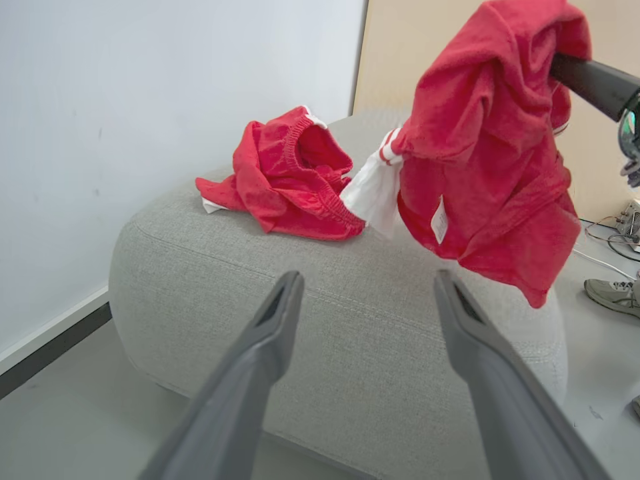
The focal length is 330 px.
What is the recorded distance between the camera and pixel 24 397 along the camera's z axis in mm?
542

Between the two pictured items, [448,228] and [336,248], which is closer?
[448,228]

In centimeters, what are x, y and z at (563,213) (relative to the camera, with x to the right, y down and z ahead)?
(17.1, -2.0, 20.9)

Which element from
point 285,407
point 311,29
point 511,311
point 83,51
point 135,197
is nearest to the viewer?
point 511,311

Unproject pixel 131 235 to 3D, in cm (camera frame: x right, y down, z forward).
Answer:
(-22.1, -0.5, 40.8)

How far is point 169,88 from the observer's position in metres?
0.674

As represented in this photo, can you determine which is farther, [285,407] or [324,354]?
[285,407]

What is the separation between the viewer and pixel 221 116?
2.707 feet

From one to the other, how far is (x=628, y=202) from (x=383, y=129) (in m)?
1.341

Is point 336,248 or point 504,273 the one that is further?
point 336,248

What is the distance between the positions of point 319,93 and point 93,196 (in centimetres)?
89.8

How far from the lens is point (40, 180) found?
20.33 inches

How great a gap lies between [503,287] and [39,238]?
2.178 ft

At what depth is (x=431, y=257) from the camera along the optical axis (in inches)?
13.99

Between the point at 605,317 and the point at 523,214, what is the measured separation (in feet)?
3.095

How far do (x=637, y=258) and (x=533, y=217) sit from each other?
57.17 inches

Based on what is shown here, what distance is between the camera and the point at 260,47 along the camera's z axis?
0.872 metres

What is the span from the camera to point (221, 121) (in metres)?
0.831

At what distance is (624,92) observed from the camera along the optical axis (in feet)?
0.545

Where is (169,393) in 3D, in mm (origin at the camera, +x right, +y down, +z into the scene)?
(-256, 262, 567)

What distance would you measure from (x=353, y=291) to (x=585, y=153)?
4.897 feet

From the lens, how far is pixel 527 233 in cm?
22.1

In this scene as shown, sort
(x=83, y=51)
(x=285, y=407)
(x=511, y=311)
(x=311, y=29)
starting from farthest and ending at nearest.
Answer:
(x=311, y=29) → (x=83, y=51) → (x=285, y=407) → (x=511, y=311)
